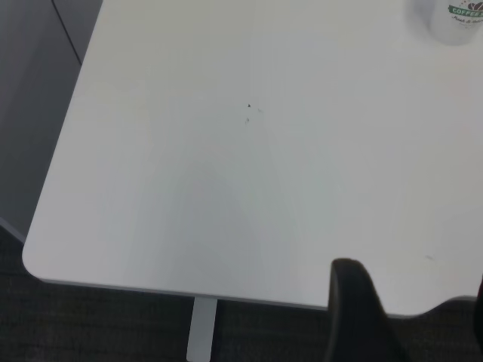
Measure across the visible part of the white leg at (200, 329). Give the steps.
Actual span ~ 6.0 cm
Endpoints: (190, 328), (212, 331)
Span in the image = sqrt((212 - 190)**2 + (331 - 328)**2) = 22 px
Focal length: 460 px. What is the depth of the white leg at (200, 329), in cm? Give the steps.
Distance from the camera = focal length * actual span / span in the image = 460 * 6.0 / 22 = 125.5 cm
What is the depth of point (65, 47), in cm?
105.2
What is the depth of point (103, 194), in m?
0.518
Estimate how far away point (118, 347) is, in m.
1.230
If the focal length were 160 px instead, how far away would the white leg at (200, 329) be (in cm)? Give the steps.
Distance from the camera = focal length * actual span / span in the image = 160 * 6.0 / 22 = 43.6 cm
